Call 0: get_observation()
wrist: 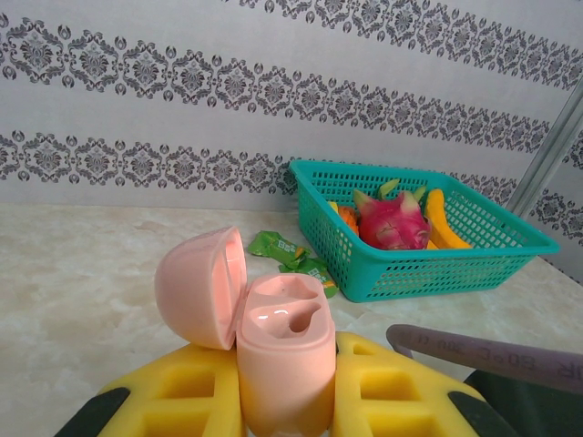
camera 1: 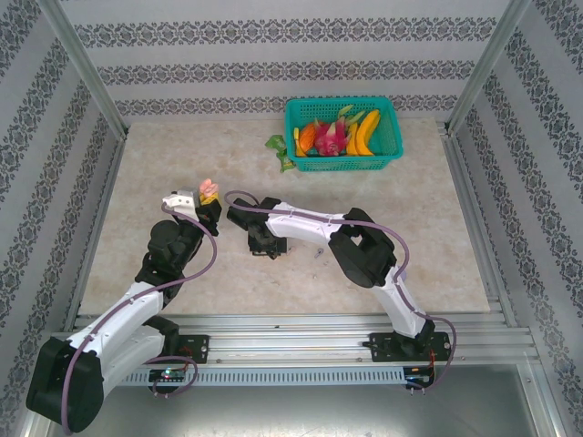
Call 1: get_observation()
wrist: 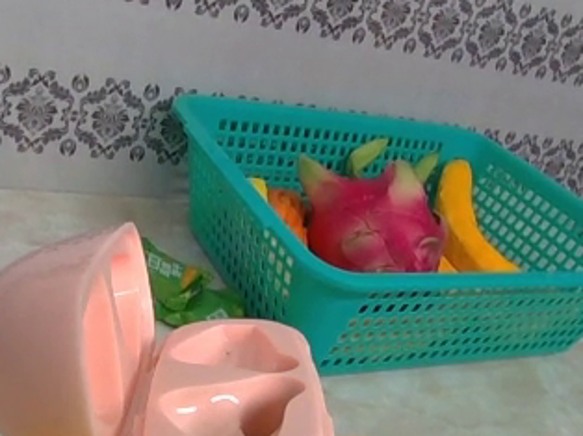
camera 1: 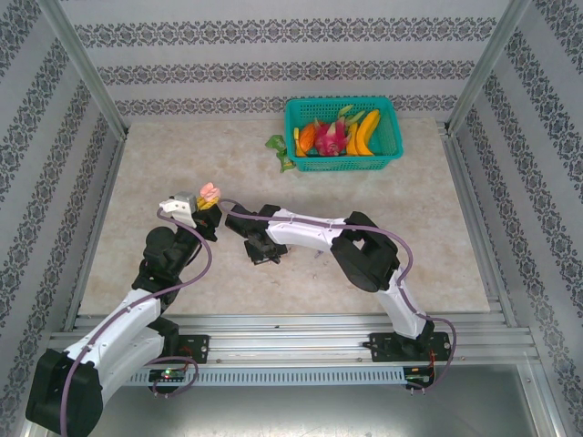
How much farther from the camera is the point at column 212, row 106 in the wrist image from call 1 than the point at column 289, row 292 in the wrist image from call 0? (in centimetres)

49.8 centimeters

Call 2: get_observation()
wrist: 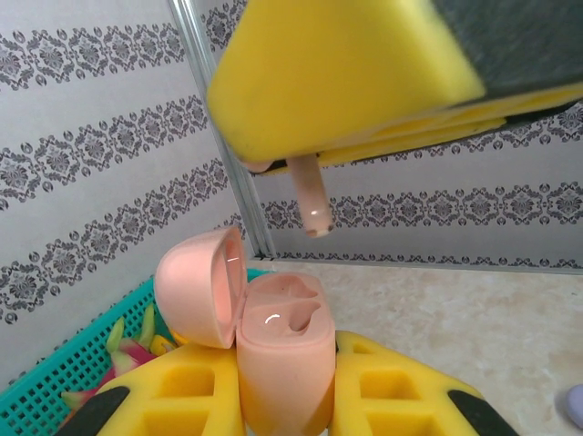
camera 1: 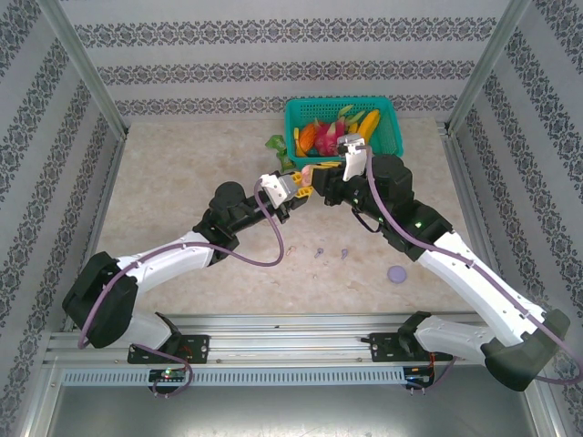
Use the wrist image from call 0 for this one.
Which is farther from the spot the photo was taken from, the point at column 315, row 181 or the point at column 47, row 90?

The point at column 315, row 181

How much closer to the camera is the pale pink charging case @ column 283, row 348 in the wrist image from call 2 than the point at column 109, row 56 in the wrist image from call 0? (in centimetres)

38.1 centimeters

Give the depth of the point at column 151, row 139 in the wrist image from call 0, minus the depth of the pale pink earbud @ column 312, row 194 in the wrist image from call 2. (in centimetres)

44.0 centimeters

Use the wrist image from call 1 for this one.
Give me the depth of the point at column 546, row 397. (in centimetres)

Approximately 56.6 centimeters

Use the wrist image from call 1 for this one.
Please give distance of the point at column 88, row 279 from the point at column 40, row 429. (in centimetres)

Approximately 1.5 centimeters

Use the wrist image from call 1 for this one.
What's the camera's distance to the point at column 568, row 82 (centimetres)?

Approximately 81.2 centimeters

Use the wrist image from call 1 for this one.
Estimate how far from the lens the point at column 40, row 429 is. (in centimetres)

Approximately 6.6 centimeters

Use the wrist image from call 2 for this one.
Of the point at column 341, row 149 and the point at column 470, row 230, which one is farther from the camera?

The point at column 470, row 230

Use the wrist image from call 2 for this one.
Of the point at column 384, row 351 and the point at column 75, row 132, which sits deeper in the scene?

The point at column 75, row 132

